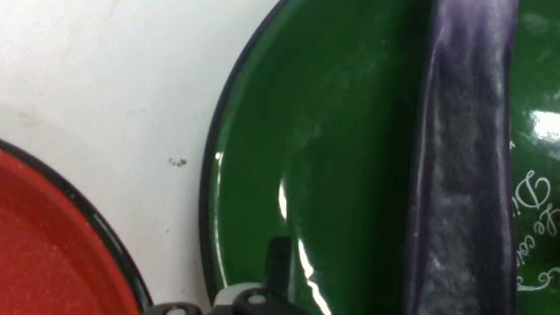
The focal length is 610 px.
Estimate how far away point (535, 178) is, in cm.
23.0
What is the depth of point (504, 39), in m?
0.207
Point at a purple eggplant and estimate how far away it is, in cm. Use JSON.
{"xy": [467, 154], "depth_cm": 20.0}
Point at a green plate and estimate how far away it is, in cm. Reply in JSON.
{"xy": [335, 135], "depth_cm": 23.9}
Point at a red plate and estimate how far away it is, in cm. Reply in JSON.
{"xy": [50, 289], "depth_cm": 23.6}
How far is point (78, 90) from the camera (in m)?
0.261
